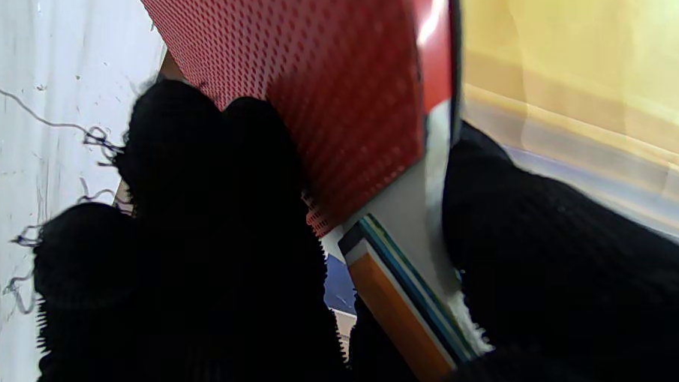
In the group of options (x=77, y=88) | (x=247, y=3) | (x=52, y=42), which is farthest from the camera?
(x=77, y=88)

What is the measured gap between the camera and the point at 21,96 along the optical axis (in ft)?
0.804

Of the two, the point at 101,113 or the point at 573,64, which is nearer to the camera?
the point at 101,113

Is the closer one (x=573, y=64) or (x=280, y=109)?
(x=280, y=109)

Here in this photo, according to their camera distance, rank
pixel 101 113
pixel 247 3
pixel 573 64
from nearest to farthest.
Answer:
pixel 247 3 → pixel 101 113 → pixel 573 64

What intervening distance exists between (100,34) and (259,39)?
0.300 m

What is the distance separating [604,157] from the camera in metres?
0.612

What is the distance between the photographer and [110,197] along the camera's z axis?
42.5 centimetres

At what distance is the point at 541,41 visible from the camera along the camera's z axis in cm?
60.9

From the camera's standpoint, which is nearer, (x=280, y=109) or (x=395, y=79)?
(x=395, y=79)

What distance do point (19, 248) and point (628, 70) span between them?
760mm

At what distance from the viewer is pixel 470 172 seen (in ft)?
0.247

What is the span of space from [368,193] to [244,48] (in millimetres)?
49

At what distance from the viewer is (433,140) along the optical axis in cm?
7.1

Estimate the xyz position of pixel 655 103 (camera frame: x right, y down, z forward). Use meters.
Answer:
(0.445, -0.124, 0.622)

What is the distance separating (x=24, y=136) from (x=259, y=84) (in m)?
0.248

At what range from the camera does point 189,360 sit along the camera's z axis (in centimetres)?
6.2

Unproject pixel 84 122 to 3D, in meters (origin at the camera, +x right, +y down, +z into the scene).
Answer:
(-0.218, -0.058, 0.331)

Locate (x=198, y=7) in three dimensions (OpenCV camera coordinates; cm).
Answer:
(-4.0, -5.2, 11.3)

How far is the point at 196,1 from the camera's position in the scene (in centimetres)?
11.2

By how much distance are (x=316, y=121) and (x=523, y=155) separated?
1.883 ft

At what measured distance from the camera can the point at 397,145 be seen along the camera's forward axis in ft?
0.244

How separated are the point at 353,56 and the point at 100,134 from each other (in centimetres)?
37.1
